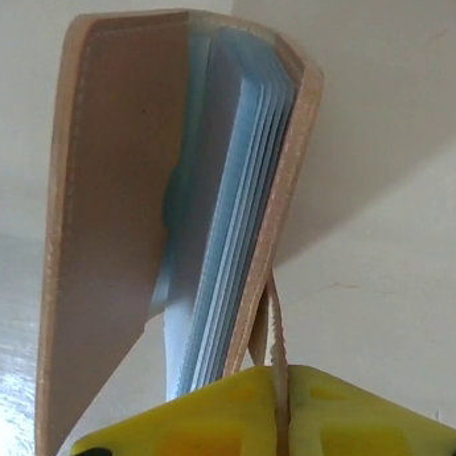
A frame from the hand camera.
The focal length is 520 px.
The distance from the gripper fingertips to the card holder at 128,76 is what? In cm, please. Looks like 6.5 centimeters.
